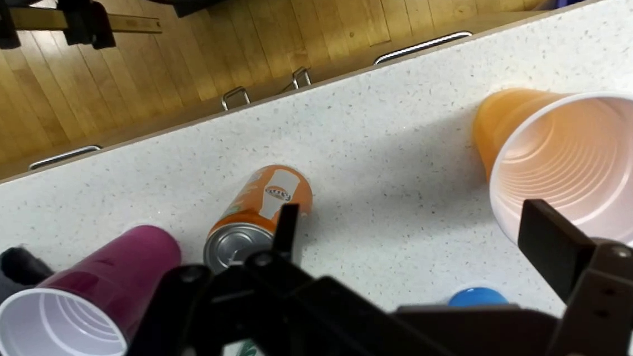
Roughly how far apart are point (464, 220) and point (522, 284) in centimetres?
8.3

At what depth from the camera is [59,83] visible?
144.9 centimetres

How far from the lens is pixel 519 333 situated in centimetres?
8.6

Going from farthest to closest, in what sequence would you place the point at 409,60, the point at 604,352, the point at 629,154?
the point at 409,60, the point at 629,154, the point at 604,352

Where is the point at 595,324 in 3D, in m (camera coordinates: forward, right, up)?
(0.078, 0.055, -0.029)

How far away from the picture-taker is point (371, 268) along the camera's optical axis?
1.230 ft

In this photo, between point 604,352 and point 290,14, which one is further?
point 290,14

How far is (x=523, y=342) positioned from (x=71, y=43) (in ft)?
1.50

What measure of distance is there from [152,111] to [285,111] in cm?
121.6

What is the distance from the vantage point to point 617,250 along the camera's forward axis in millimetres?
111

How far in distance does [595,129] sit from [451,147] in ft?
0.34

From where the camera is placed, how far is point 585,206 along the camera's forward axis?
23.8 cm

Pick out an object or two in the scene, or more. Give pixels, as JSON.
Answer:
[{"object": "blue cup", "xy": [477, 297]}]

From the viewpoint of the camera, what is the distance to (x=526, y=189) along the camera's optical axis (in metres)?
0.28

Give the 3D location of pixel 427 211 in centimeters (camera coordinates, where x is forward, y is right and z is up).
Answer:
(35.1, 9.6, -2.9)

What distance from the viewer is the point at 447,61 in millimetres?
310

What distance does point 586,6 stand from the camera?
0.934 ft

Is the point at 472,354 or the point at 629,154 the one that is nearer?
the point at 472,354
